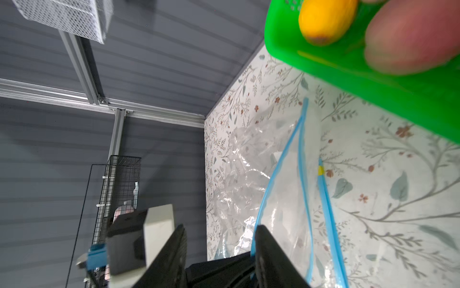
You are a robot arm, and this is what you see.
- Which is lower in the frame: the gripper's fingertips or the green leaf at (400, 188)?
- The gripper's fingertips
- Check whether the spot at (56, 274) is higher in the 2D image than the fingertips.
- No
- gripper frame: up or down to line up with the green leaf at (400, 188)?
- Down
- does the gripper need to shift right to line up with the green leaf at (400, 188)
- Yes
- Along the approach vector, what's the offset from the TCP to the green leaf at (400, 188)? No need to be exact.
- About 8 centimeters
